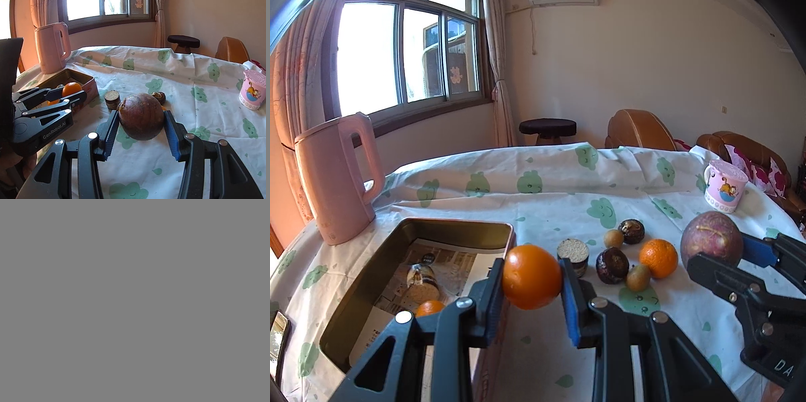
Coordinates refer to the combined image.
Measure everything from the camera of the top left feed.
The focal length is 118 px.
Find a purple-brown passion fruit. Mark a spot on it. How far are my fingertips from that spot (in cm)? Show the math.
Where the fingertips would meet: pixel (141, 114), depth ≈ 12.9 cm
Purple-brown passion fruit: pixel (142, 116), depth ≈ 9.7 cm
Ahead = object depth − fingertip depth = 9.7 − 12.9 = -3.2 cm
Right of the fingertips ≈ 0.0 cm
Down from the fingertips ≈ -0.8 cm
Straight-line distance = √(ahead² + right² + down²) = √((-3.2)² + 0.0² + (-0.8)²) = 3.3 cm
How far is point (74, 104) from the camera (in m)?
0.143
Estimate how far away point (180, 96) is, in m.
0.271
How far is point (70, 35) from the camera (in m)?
1.028
